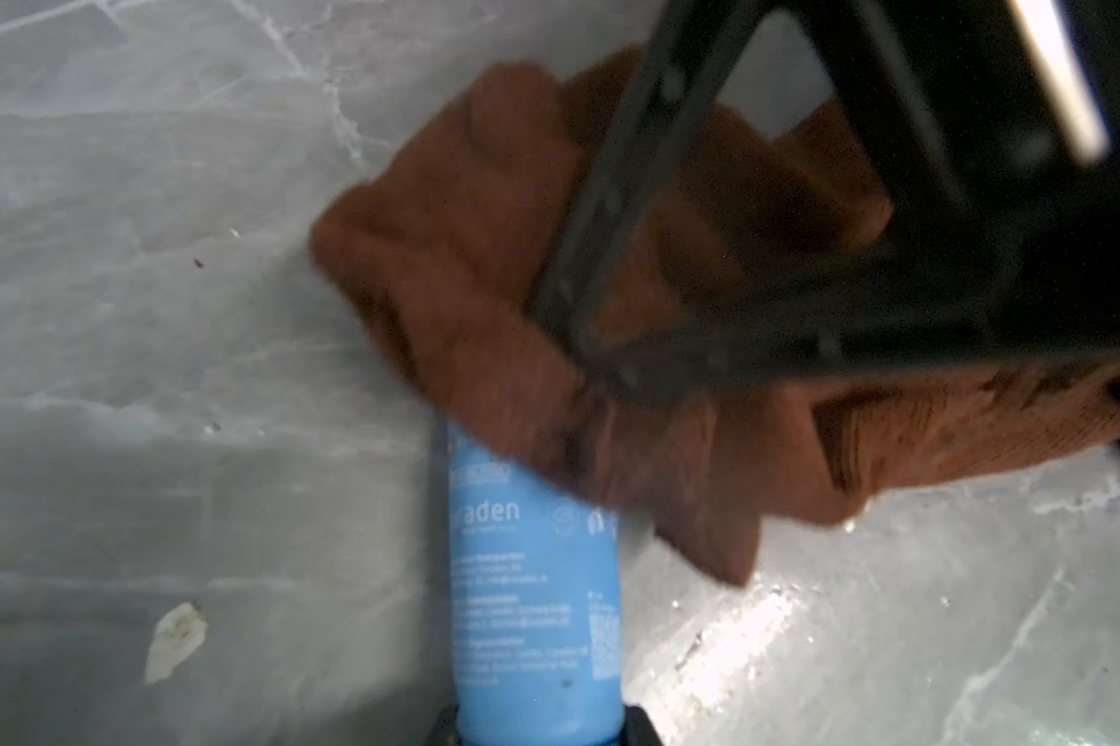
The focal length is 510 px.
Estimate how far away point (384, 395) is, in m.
0.109
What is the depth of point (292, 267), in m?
0.111
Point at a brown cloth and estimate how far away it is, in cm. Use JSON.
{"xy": [431, 243], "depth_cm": 9.8}
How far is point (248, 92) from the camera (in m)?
0.118
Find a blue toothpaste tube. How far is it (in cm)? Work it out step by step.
Pixel: (532, 545)
Endpoints: (454, 661), (621, 659)
Size in the image = sqrt((621 - 454)^2 + (661 - 659)^2) = 167 px
Physical size: about 2.9 cm
Depth = focal length * physical size / size in the image = 510 * 2.9 / 167 = 8.9 cm
